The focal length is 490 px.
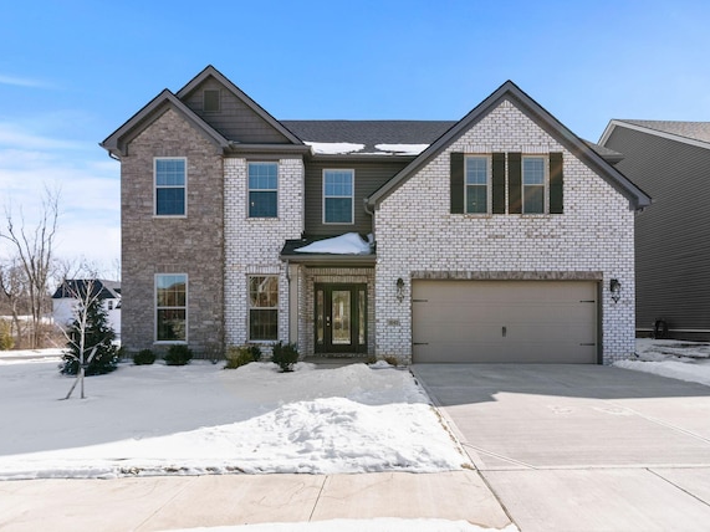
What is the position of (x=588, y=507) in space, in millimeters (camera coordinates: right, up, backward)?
(2113, -2185, -4427)

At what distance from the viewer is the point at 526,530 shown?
4021 millimetres

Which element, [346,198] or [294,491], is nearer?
[294,491]

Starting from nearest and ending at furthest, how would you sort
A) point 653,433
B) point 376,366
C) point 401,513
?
1. point 401,513
2. point 653,433
3. point 376,366

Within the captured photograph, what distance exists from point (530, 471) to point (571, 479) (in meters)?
0.41

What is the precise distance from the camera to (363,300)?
15006 mm

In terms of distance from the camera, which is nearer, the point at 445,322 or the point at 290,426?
the point at 290,426

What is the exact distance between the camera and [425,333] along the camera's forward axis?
13.6 meters

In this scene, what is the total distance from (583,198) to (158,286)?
12133mm

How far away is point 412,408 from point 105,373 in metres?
8.70

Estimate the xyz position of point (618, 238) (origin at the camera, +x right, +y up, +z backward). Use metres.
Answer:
(7.21, 0.77, -13.38)

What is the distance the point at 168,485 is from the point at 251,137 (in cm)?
1124

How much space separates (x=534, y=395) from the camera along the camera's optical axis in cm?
915

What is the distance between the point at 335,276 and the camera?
590 inches

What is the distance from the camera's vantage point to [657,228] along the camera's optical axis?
64.5ft

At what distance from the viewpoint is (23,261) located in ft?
94.1

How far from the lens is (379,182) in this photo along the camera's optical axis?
49.8 feet

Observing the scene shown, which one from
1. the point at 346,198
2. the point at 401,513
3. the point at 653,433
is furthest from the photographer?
the point at 346,198

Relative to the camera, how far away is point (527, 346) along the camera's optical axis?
13517 millimetres

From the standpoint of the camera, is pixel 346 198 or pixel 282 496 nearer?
pixel 282 496

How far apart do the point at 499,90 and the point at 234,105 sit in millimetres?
7638

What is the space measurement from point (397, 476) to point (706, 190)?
17529mm

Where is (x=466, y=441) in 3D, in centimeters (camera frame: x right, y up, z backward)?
(144, -226, -633)
